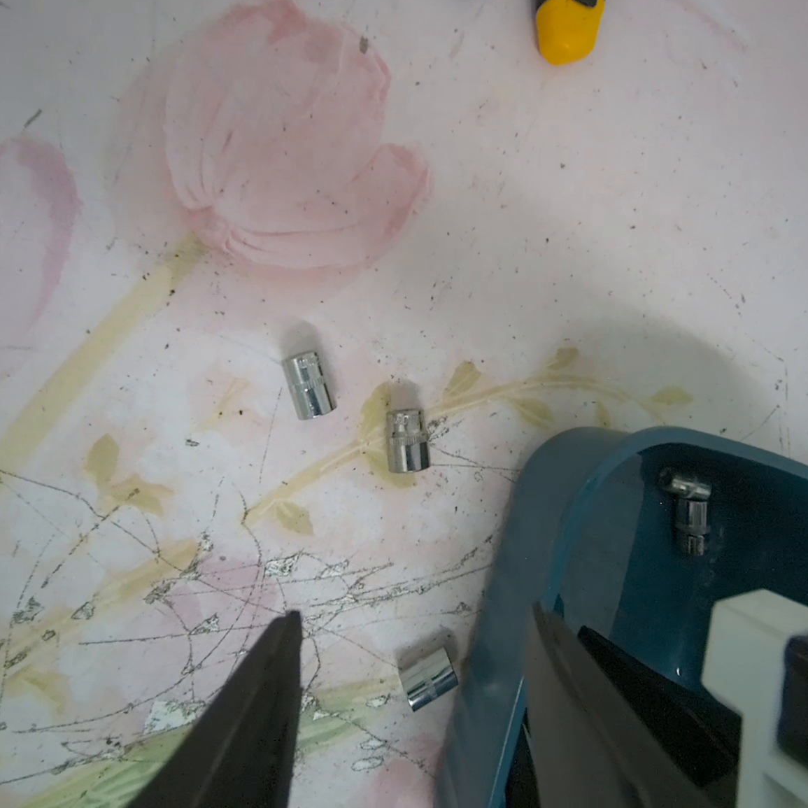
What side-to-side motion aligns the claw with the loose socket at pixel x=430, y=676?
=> right by 0.7 cm
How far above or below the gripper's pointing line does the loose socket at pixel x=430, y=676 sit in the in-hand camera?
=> down by 13.6 cm
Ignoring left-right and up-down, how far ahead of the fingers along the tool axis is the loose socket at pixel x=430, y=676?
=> roughly 8.0 cm
